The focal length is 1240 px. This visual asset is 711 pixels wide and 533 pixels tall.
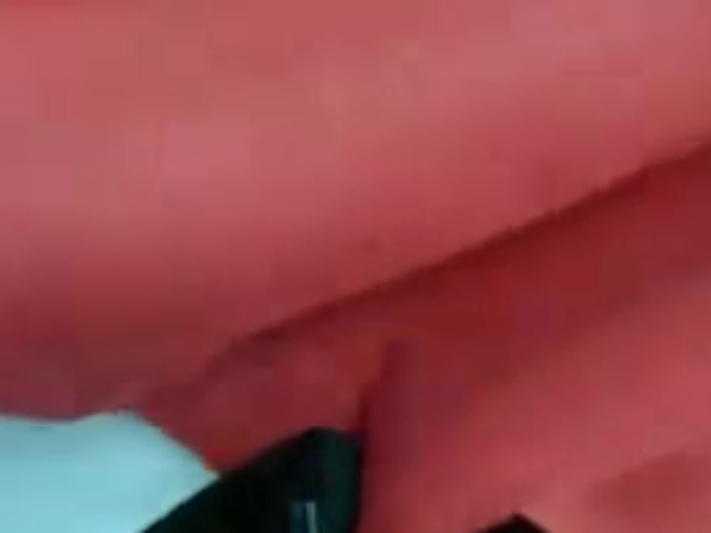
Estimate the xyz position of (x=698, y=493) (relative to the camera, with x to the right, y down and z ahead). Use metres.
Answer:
(0.044, 0.029, 0.158)

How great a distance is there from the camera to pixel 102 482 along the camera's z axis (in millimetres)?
149

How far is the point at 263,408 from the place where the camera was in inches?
5.69

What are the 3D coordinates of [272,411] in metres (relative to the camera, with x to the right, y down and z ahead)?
(-0.010, 0.017, 0.144)

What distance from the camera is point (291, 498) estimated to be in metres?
0.120

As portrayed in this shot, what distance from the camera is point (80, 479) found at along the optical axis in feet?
0.489

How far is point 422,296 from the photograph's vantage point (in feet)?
0.478

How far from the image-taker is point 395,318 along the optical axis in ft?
0.477

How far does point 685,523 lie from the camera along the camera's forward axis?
0.518 feet

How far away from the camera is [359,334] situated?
0.145 metres

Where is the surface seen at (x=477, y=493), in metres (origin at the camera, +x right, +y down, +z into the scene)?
(0.012, 0.023, 0.126)

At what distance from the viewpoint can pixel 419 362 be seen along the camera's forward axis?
0.142m
